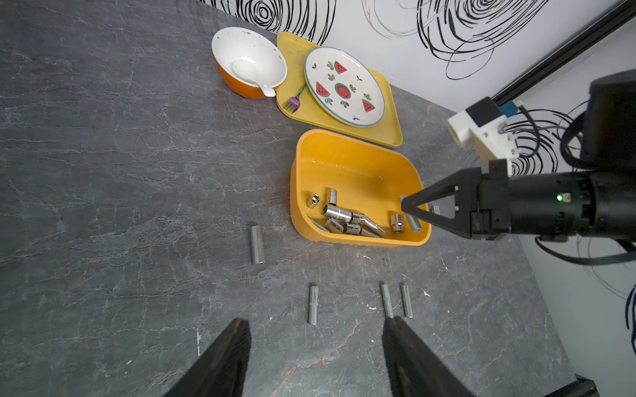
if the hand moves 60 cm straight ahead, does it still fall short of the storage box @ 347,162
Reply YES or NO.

NO.

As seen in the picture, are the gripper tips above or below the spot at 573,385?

Above.

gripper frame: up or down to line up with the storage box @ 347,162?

Down.

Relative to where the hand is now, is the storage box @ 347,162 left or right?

Right.

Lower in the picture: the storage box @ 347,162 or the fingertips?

The fingertips.

